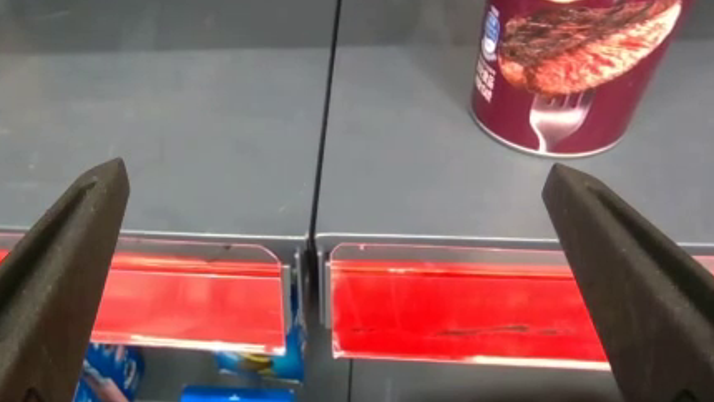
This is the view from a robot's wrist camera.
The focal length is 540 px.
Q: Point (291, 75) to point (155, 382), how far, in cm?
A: 42.9 cm
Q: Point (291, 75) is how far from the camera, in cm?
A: 27.7 cm
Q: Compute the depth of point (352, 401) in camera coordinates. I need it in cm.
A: 57.5 cm
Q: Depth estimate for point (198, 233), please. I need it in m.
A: 0.209 m
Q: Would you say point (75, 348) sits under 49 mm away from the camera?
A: no
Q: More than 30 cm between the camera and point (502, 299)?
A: no
